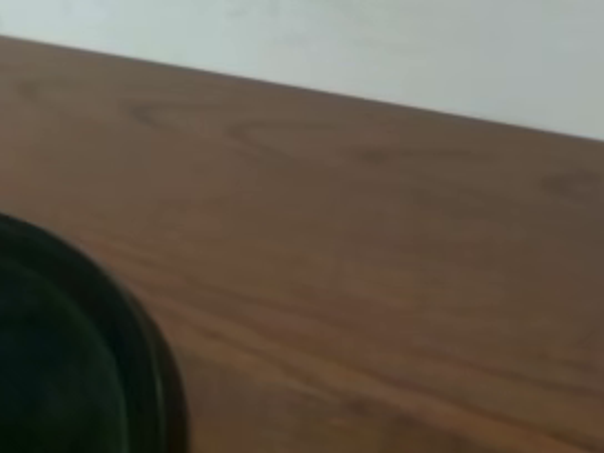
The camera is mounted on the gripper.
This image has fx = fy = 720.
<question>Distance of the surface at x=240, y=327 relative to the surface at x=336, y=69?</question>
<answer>31.0 centimeters</answer>
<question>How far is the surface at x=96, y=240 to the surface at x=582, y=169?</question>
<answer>34.9 centimeters</answer>
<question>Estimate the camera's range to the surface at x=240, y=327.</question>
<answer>36.8 centimeters</answer>
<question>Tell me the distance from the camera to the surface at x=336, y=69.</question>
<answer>61.0 centimeters</answer>
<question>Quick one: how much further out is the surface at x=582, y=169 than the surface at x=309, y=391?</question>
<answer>20.0 centimeters</answer>
